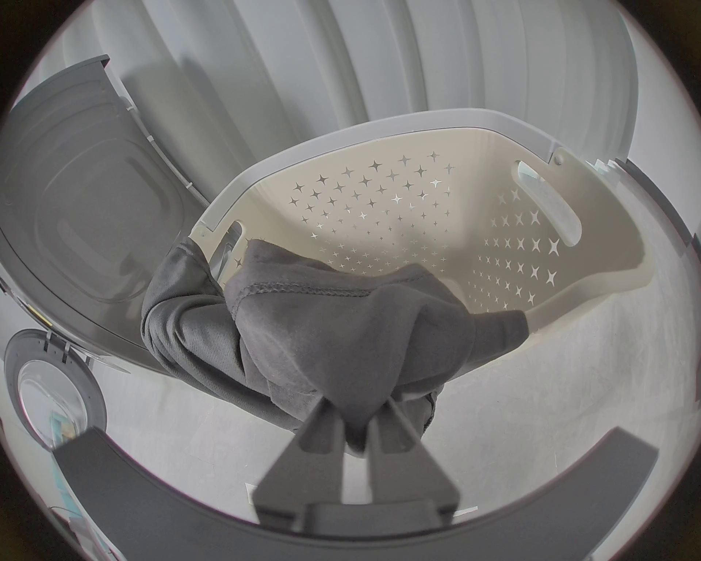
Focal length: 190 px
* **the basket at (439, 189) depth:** 25.3 cm
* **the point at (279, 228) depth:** 31.2 cm
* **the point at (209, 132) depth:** 36.4 cm
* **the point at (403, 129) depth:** 19.6 cm
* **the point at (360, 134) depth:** 20.9 cm
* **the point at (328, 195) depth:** 28.5 cm
